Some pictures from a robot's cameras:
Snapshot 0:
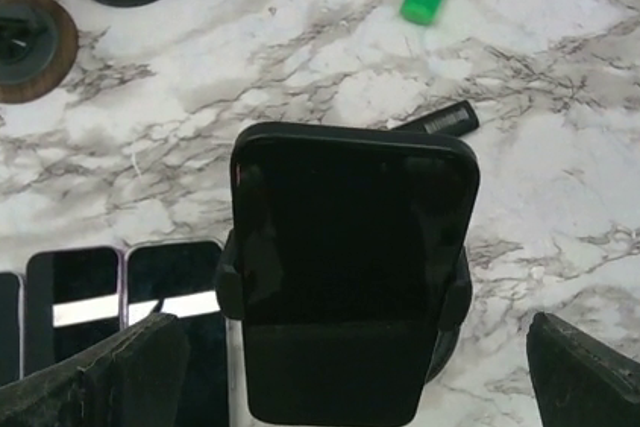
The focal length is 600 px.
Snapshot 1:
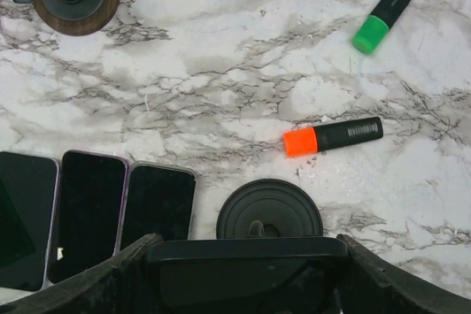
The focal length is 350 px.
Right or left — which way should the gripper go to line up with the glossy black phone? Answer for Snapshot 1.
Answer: left
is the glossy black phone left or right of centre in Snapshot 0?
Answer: left
